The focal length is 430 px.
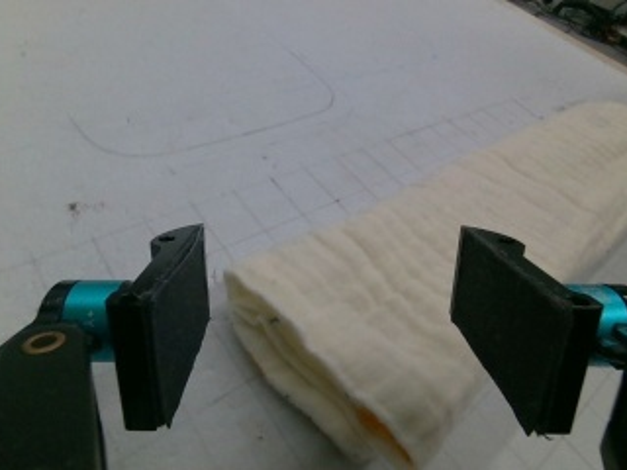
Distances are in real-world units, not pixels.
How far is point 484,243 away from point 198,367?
89 mm

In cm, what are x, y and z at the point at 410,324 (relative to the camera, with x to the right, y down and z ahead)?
(3.0, 2.8, 13.3)

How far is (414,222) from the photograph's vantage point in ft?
0.53

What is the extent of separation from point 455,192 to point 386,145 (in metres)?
0.06

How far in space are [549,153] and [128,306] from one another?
0.22 m

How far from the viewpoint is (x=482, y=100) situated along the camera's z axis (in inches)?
11.86

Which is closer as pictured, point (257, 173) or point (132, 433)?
point (132, 433)

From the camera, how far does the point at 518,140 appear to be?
22.2 centimetres

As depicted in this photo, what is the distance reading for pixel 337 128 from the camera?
23.3cm

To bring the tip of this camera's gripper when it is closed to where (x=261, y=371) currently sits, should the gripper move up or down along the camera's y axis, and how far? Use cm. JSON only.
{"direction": "down", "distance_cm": 3.5}

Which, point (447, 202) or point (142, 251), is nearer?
point (142, 251)

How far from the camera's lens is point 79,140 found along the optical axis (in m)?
0.18

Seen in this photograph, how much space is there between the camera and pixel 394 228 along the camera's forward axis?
156 mm

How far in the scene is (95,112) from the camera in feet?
0.63

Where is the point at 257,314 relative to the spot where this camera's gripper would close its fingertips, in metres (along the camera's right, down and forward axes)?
(-0.020, 0.017, 0.014)

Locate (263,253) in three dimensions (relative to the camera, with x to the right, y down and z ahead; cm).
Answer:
(-1.6, 0.6, 13.7)

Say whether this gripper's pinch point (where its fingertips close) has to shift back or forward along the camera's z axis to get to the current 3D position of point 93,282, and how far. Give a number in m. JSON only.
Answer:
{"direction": "back", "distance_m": 0.036}

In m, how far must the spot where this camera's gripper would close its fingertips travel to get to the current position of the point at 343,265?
0.03

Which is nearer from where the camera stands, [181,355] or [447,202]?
[181,355]

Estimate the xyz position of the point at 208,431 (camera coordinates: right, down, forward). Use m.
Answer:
(-0.029, 0.055, 0.117)

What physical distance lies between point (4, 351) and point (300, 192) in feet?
0.47

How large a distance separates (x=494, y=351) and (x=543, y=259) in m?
0.10

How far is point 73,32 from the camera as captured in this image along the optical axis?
23.1 centimetres

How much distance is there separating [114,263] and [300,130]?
120 millimetres

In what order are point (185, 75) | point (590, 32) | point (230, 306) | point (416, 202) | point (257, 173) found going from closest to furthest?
1. point (230, 306)
2. point (416, 202)
3. point (257, 173)
4. point (185, 75)
5. point (590, 32)

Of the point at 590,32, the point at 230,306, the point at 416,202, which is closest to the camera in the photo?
the point at 230,306

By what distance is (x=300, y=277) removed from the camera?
133mm
